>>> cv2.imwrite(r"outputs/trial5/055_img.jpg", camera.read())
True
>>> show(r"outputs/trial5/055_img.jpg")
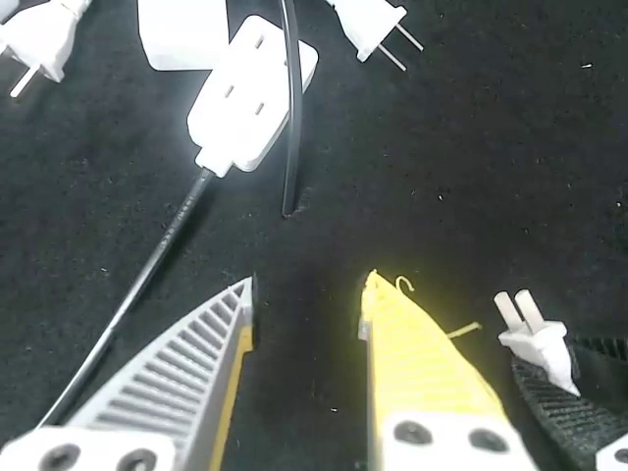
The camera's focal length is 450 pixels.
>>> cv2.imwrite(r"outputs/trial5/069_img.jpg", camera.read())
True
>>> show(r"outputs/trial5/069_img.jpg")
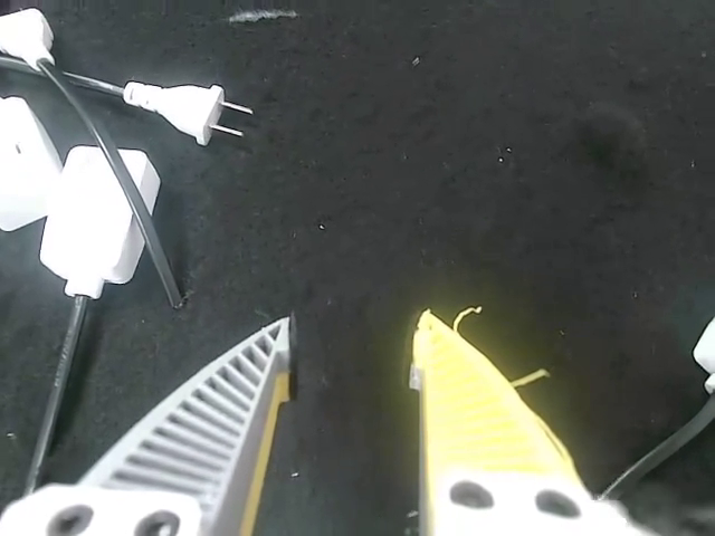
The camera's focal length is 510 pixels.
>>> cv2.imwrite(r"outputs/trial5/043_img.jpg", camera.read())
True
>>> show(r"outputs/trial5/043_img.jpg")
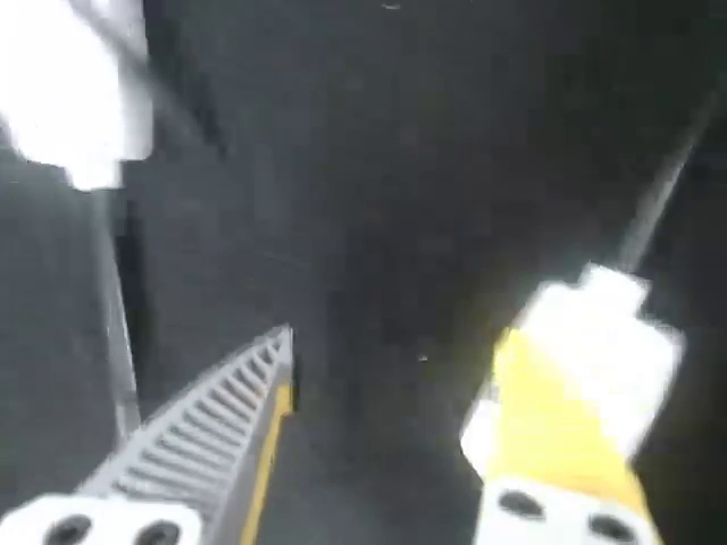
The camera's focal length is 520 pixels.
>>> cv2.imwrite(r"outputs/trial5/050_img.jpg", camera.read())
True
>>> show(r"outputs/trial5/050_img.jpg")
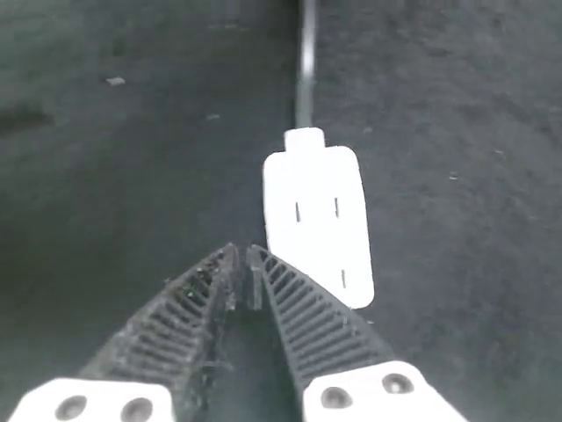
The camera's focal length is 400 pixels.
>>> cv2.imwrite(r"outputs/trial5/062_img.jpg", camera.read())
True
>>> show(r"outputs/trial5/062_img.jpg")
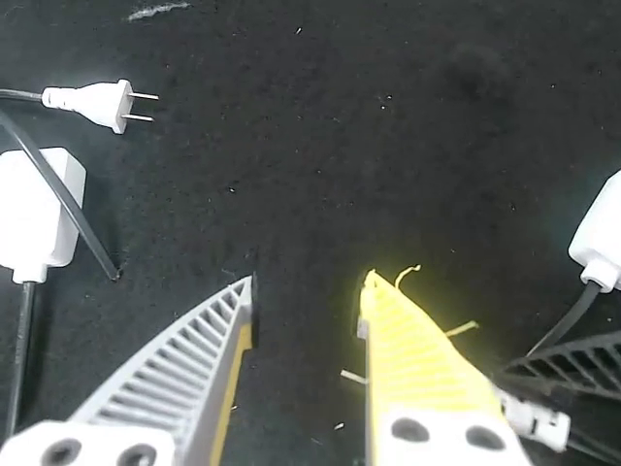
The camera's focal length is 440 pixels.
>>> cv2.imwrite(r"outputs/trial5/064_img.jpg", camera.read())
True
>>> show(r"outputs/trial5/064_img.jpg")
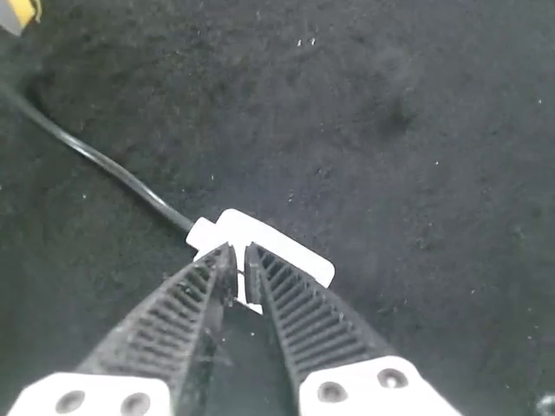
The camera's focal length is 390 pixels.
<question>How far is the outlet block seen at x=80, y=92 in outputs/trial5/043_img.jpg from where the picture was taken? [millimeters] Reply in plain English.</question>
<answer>Maybe 119 mm.</answer>
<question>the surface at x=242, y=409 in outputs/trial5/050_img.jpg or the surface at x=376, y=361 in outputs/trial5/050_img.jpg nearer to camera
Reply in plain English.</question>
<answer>The surface at x=376, y=361 in outputs/trial5/050_img.jpg, I think.</answer>
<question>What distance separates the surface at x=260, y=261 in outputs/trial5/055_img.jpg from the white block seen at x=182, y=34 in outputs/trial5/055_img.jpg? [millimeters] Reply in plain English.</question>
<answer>The distance is about 82 mm.</answer>
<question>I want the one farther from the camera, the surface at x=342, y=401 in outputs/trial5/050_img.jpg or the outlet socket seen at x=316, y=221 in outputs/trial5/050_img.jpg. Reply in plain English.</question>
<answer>That would be the outlet socket seen at x=316, y=221 in outputs/trial5/050_img.jpg.</answer>
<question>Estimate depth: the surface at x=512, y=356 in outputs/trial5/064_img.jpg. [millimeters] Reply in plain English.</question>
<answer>171 mm, roughly.</answer>
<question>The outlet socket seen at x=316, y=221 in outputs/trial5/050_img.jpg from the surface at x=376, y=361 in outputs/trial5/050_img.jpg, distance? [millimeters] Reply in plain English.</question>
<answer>Best guess: 56 mm.</answer>
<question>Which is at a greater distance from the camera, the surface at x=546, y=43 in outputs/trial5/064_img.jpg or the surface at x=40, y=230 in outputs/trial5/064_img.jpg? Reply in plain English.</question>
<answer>My answer is the surface at x=546, y=43 in outputs/trial5/064_img.jpg.</answer>
